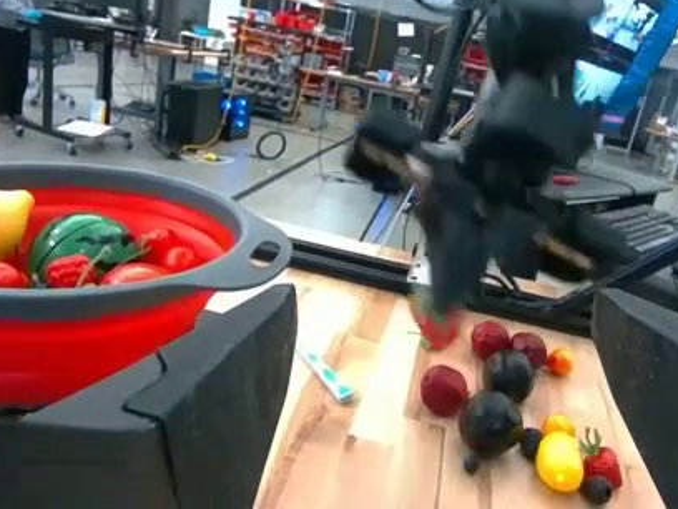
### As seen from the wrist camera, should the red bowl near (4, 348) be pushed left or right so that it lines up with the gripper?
Right

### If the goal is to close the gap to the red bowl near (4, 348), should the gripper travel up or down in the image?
Down

